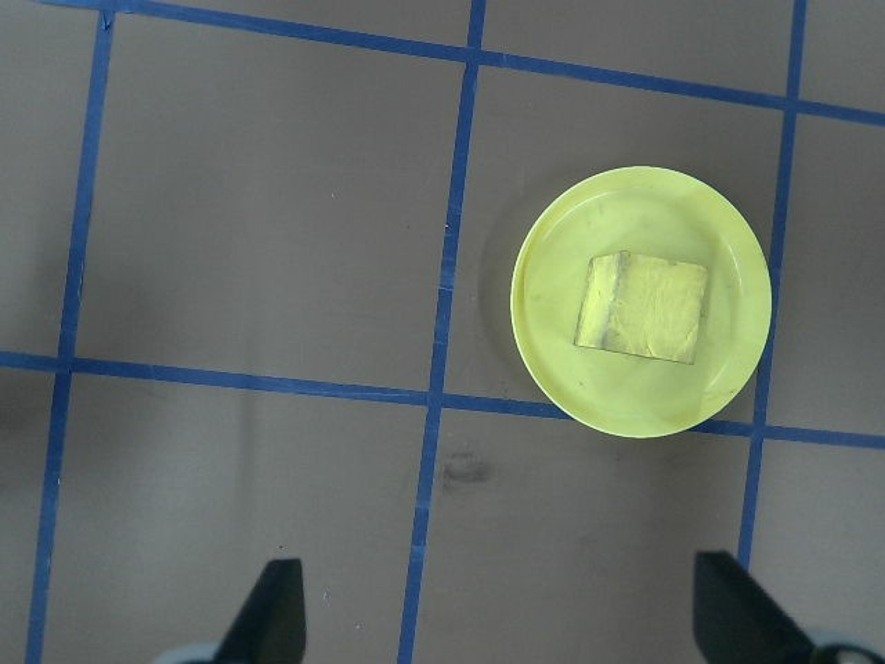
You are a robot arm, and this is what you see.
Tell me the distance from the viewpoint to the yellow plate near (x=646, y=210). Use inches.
17.7 in.
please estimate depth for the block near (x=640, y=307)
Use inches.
The block near (x=640, y=307) sits about 15.4 in away.
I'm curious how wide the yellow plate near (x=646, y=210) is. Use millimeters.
About 183 mm.
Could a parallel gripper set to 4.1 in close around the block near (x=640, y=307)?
Yes.
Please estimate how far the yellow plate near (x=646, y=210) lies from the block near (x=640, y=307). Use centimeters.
Looks like 9.5 cm.
